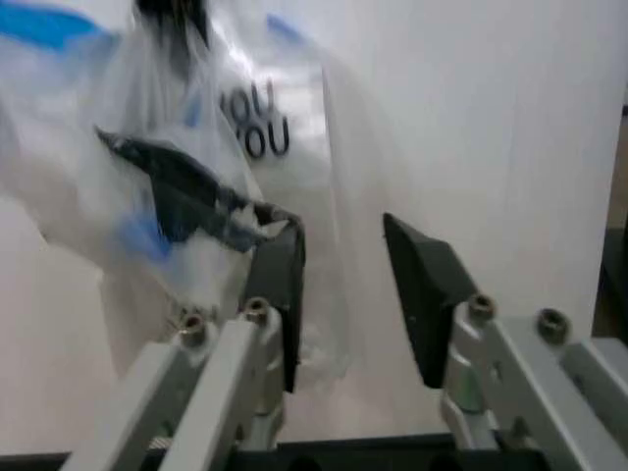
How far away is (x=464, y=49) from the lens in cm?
36.8

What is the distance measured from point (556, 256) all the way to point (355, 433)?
0.356 metres

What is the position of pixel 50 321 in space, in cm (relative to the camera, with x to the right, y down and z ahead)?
(-43.8, 10.2, 53.0)

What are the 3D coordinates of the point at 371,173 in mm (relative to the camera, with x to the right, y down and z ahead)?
(79, -65, 415)

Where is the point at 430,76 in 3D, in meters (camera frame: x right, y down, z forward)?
(0.143, -0.147, 0.379)

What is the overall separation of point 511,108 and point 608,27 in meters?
0.110

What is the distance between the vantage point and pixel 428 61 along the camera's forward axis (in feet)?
1.230

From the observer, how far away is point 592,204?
1.309ft

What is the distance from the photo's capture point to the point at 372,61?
0.381 meters

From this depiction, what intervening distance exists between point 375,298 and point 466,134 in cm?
20.1

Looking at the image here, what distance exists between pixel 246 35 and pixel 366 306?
308 mm

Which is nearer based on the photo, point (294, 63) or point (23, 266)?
point (294, 63)

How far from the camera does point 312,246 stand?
373mm

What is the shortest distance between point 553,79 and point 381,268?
0.866ft

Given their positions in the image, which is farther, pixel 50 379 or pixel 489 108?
pixel 50 379

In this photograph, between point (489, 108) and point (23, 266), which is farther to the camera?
point (23, 266)

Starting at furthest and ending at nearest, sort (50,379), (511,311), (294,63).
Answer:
(50,379) → (511,311) → (294,63)

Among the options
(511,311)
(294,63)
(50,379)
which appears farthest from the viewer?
(50,379)

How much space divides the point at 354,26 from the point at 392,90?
73 millimetres

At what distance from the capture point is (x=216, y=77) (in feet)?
1.207

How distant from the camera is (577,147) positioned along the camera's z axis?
1.258 ft

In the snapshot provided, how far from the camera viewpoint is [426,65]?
37.6 centimetres

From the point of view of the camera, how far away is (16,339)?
0.548m
